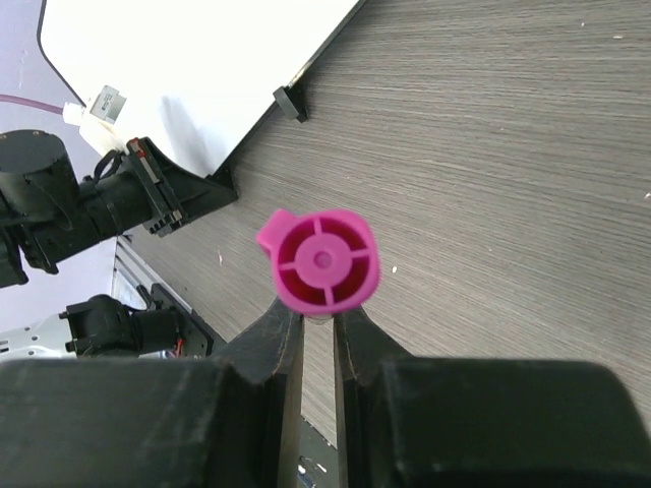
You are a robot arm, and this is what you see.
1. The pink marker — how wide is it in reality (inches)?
Somewhere near 0.8 inches.
